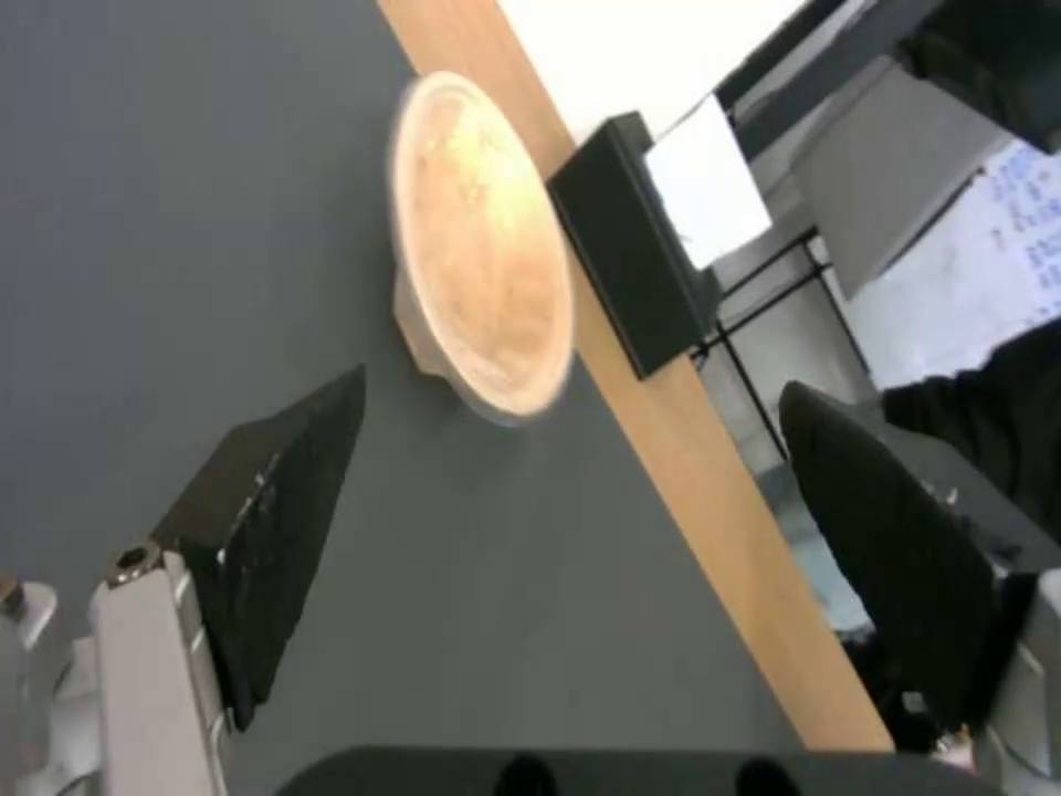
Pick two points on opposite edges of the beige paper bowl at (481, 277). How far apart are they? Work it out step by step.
Actual size ≈ 21.3 cm
Endpoints: (473, 82), (488, 419)
Size in the image = sqrt((488 - 473)^2 + (419 - 82)^2) = 337 px
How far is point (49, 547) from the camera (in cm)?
19.3
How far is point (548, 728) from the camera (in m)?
0.340
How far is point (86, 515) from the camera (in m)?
0.204
